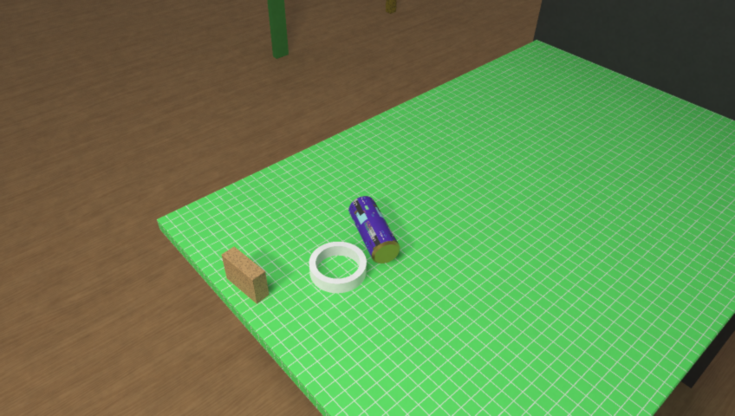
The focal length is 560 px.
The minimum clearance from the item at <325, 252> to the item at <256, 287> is 0.076 meters.
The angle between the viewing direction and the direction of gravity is 48 degrees.
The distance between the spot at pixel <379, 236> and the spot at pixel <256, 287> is 0.223 meters.
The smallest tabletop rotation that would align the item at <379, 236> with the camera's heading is 21 degrees.
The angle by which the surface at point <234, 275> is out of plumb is 0 degrees.
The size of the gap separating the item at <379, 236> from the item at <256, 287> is 0.183 meters.
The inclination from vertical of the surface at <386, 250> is 0 degrees.
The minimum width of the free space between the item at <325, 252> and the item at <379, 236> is 0.010 meters.
